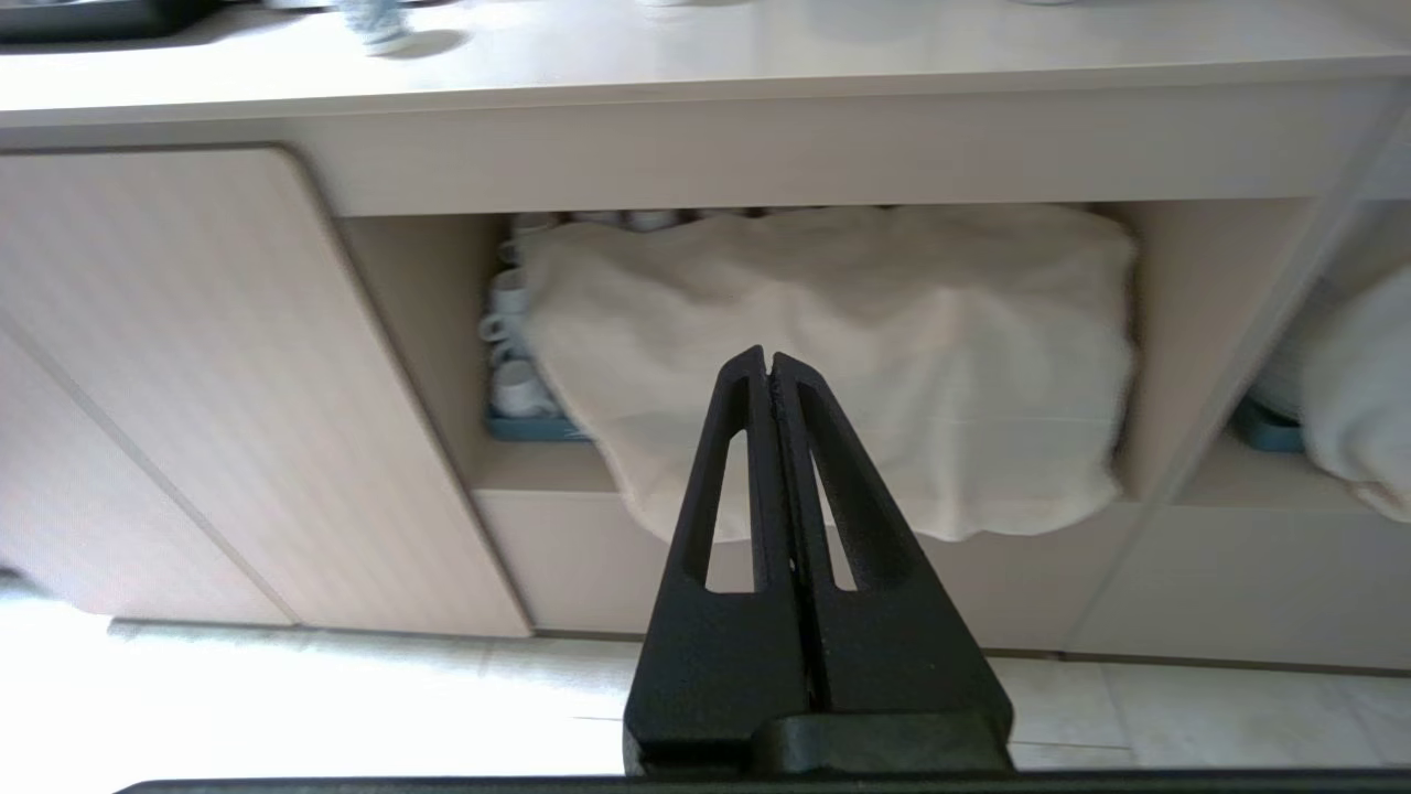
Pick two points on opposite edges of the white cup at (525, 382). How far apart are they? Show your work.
True span: about 7.1 cm
Endpoints: (525, 362), (525, 417)
Span in pixels = 417 - 362 = 55 px
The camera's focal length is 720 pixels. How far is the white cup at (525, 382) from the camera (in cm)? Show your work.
Distance = focal length * true span / span in pixels = 720 * 7.1 / 55 = 92.9 cm
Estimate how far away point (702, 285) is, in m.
0.847
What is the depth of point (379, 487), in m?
0.889
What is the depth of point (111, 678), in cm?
120.7
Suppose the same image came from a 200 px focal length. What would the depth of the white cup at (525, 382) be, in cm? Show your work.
Distance = focal length * true span / span in pixels = 200 * 7.1 / 55 = 25.8 cm
